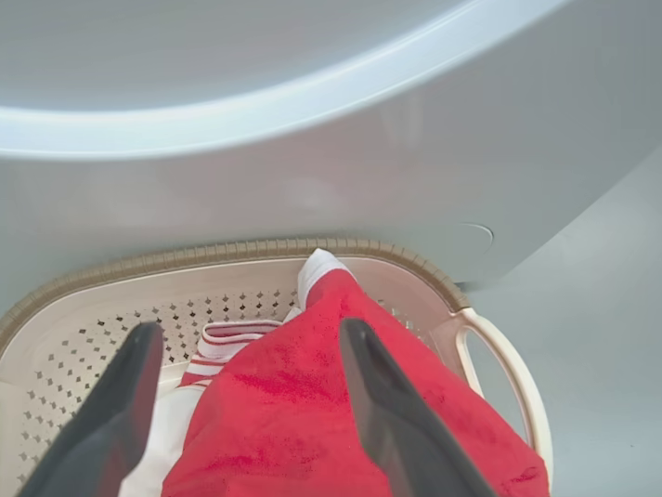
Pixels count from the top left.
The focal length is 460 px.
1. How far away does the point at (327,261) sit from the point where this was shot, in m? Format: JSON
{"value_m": 0.247}
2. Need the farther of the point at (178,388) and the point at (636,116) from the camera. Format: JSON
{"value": "point at (178,388)"}
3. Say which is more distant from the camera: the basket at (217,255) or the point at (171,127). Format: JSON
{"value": "basket at (217,255)"}
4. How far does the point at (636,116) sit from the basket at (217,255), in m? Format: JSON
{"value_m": 0.201}
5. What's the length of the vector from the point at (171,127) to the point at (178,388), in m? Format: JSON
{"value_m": 0.186}
